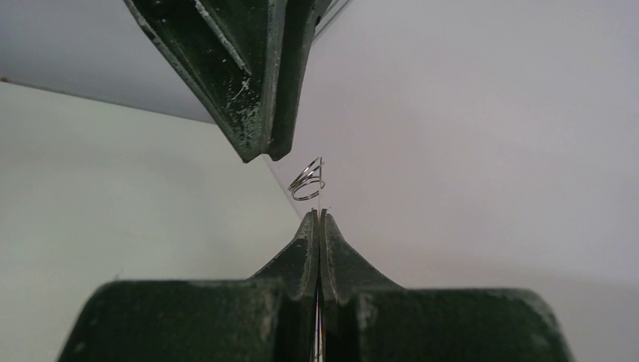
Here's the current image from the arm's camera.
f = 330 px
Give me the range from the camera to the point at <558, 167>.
About 625 mm

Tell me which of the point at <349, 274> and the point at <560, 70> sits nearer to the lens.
The point at <349, 274>

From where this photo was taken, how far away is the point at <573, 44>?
About 612 mm

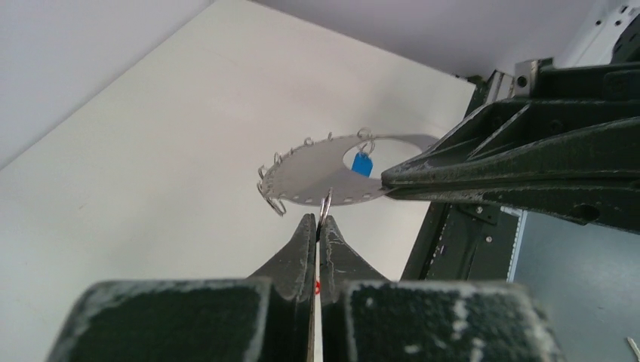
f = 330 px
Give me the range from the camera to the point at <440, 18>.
About 740 mm

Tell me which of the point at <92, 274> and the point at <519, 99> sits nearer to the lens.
The point at <519, 99>

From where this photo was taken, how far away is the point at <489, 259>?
About 532 mm

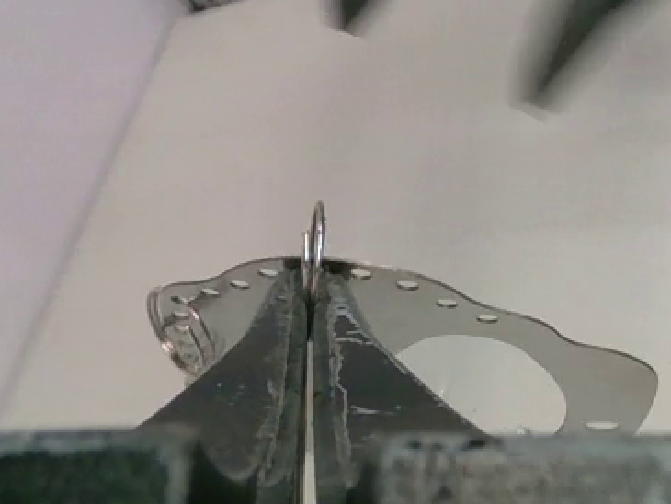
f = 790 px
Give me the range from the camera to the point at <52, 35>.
About 878 mm

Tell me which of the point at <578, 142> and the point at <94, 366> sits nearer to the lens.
The point at <578, 142>

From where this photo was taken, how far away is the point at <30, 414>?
About 773 mm

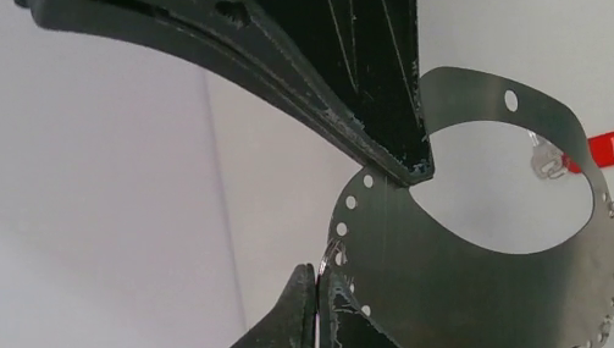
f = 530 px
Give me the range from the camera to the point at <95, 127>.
About 786 mm

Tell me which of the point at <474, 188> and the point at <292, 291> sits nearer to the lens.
The point at <292, 291>

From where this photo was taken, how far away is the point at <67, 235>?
About 705 mm

